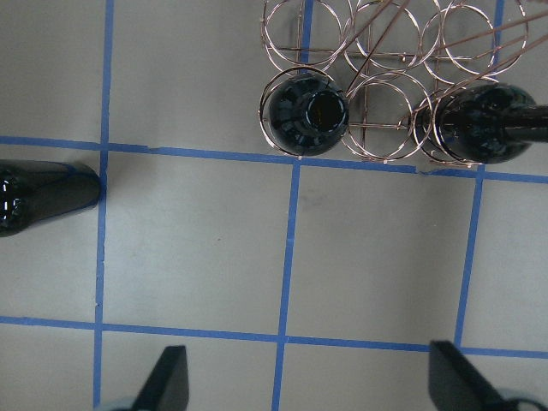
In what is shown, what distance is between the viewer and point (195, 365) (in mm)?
534

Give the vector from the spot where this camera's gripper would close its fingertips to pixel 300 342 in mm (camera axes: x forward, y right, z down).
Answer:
(373, 19, 128)

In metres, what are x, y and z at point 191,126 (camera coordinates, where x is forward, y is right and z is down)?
(0.498, -0.110, -0.096)

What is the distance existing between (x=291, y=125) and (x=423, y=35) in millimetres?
270

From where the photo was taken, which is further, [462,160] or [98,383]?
[98,383]

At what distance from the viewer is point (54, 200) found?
399mm

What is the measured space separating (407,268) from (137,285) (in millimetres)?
356

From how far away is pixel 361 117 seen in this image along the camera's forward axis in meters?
0.499

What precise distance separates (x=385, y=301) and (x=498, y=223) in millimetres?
179

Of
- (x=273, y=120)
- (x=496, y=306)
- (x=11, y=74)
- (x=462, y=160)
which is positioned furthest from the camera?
(x=496, y=306)

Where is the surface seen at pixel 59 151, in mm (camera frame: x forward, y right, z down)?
(501, -278, -65)

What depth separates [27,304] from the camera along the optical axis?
522mm

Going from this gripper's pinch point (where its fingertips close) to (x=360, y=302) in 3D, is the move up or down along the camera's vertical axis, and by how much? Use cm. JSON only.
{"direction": "down", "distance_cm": 7.3}

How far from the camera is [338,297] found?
1.724 ft

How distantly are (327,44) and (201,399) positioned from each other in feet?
1.624

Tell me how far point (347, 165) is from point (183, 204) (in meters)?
0.215

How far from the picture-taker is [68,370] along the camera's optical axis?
533mm

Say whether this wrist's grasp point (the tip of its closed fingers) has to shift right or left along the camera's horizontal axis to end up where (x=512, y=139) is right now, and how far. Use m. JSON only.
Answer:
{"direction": "right", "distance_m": 0.175}

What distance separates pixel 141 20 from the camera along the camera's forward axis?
0.482m

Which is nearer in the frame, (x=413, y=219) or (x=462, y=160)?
(x=462, y=160)

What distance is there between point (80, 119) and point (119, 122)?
0.048 metres

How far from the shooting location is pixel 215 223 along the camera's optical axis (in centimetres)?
51.2

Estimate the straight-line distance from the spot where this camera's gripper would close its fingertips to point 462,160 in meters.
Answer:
0.308

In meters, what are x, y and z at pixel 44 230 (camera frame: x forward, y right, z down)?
(0.512, -0.304, 0.036)

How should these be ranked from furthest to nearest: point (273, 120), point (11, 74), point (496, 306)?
point (496, 306), point (11, 74), point (273, 120)

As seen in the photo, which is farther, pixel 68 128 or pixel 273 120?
pixel 68 128

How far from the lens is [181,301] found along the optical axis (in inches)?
20.63
